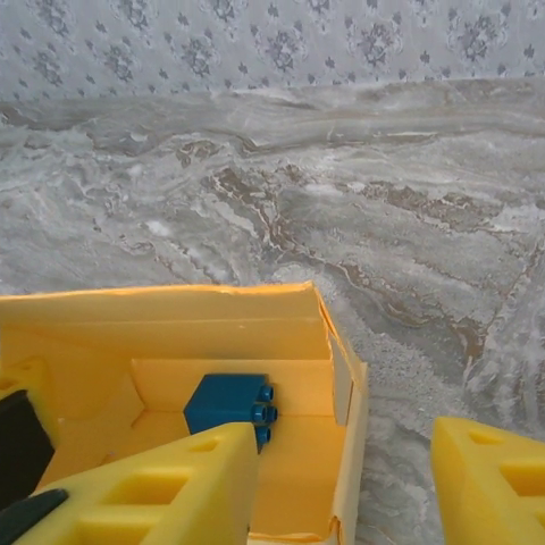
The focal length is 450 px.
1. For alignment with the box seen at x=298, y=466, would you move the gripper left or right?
Left.
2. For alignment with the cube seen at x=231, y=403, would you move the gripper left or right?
Left.
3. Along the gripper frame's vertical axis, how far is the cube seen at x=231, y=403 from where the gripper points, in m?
Down by 0.096 m.
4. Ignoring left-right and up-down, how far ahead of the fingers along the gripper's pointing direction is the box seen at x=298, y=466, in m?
Around 0.106 m.
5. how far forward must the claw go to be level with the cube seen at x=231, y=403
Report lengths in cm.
Around 11.9 cm.
